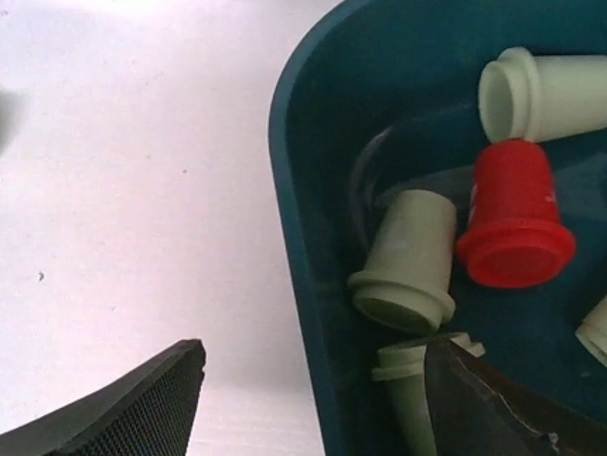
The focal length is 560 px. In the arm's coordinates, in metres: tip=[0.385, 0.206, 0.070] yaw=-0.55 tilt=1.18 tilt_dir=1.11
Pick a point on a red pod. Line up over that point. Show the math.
Red pod: at (515, 245)
Spot straight below the gripper: (292, 355)
Gap right in the picture ≈ 0.064 m
Gap up in the picture ≈ 0.036 m
Picture right, in the arm's axes = (cos(yaw), sin(yaw)) = (cos(-0.55), sin(-0.55)) = (0.853, -0.523)
Picture up, in the arm's axes = (-sin(yaw), cos(yaw)) = (0.523, 0.853)
Move = gap right × picture right + gap up × picture up = 0.064 × (0.853, -0.523) + 0.036 × (0.523, 0.853) = (0.073, -0.003) m
Goal = tip + move = (0.385, 0.206) + (0.073, -0.003) = (0.458, 0.203) m
Distance to move = √(0.073² + (-0.003)²) = 0.073 m
Lined up already (within 0.02 m)? 0.073 ≥ 0.02, so no
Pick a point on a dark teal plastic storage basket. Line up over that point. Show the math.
Dark teal plastic storage basket: at (374, 106)
Spot straight below the gripper: (292, 355)
Gap right in the picture ≈ 0.021 m
Gap up in the picture ≈ 0.098 m
Picture right, in the arm's axes = (cos(yaw), sin(yaw)) = (cos(-0.55), sin(-0.55)) = (0.853, -0.523)
Picture up, in the arm's axes = (-sin(yaw), cos(yaw)) = (0.523, 0.853)
Move = gap right × picture right + gap up × picture up = 0.021 × (0.853, -0.523) + 0.098 × (0.523, 0.853) = (0.069, 0.073) m
Goal = tip + move = (0.385, 0.206) + (0.069, 0.073) = (0.454, 0.279) m
Distance to move = √(0.069² + 0.073²) = 0.100 m
Lined up already (within 0.02 m)? 0.100 ≥ 0.02, so no
